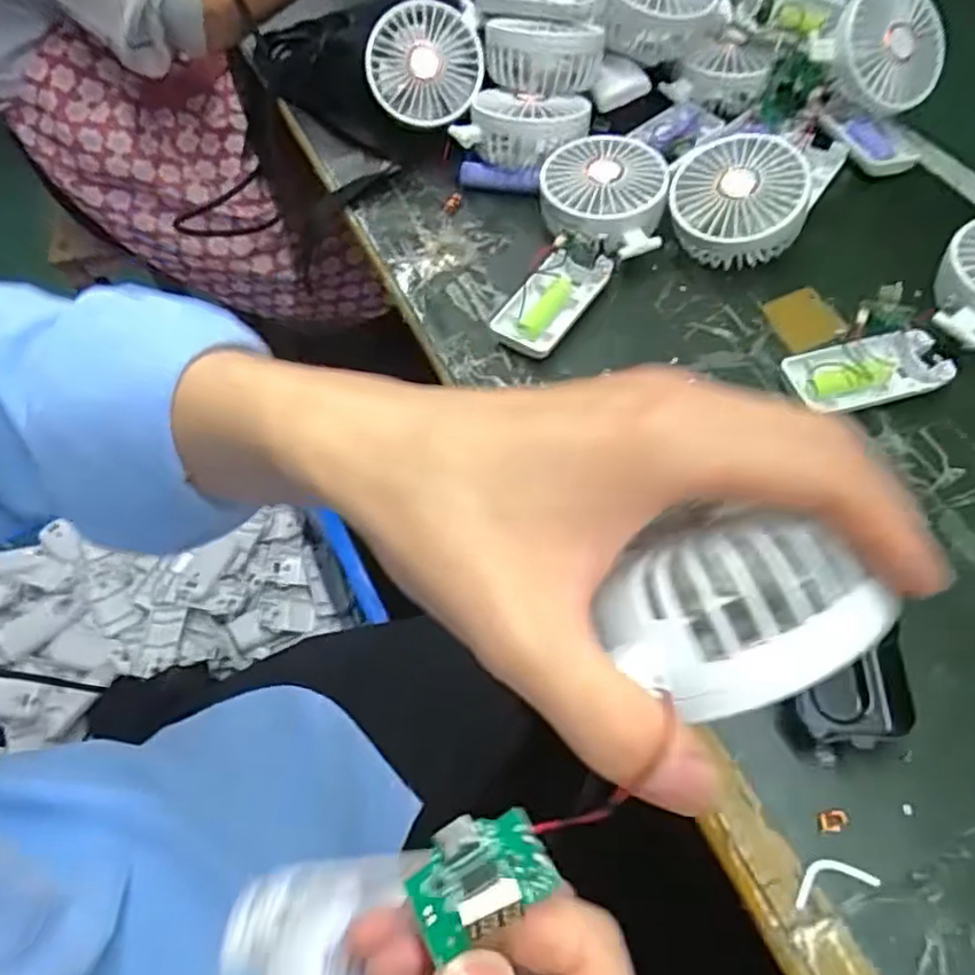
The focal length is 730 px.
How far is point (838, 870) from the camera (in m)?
0.309
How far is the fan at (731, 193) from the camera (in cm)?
48.7
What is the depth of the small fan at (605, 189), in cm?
51.6
